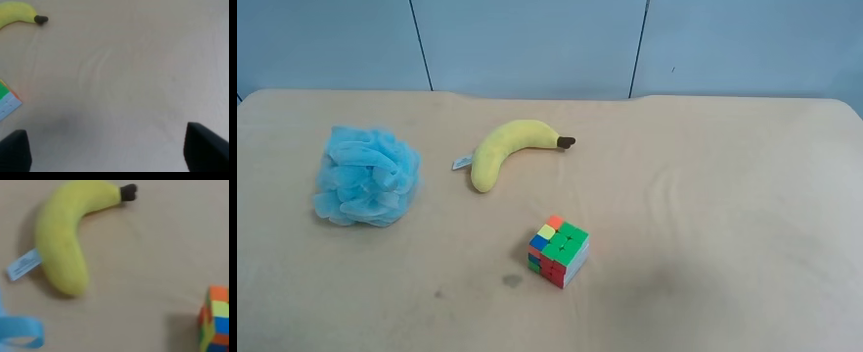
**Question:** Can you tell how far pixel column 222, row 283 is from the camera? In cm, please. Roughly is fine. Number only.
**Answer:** 59

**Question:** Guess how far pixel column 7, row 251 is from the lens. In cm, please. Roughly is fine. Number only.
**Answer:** 59

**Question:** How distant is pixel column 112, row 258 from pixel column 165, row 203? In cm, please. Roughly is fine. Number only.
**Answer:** 12

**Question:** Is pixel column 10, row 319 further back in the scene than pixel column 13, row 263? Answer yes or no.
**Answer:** No.

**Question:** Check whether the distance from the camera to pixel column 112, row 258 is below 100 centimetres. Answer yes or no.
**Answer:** Yes.

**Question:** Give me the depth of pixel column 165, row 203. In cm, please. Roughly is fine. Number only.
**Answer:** 66

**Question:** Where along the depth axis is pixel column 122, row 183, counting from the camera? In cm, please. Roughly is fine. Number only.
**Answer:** 68

